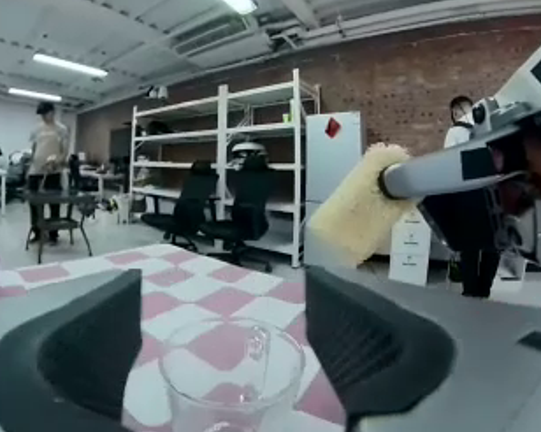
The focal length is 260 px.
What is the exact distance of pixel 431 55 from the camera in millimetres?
2333

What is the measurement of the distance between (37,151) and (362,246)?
3569 mm

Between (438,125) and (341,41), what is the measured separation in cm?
149.0

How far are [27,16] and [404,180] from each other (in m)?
4.37

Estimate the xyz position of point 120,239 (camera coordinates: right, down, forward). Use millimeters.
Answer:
(-1896, 383, 3149)

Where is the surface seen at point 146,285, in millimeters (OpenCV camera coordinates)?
(-207, 128, 437)

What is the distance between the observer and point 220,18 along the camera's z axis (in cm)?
252.2

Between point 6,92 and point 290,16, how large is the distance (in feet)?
19.43

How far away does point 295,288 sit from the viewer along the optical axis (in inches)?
18.99

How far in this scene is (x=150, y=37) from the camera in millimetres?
2757

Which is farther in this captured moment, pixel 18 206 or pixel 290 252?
pixel 18 206

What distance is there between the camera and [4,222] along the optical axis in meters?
2.85

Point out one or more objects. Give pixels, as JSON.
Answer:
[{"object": "cup", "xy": [229, 399]}]

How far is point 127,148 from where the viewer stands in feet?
14.40

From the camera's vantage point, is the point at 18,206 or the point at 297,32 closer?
the point at 297,32

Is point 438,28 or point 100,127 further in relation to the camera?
point 100,127

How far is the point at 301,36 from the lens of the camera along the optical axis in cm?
260.0

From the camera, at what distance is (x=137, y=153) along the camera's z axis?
4.21 metres
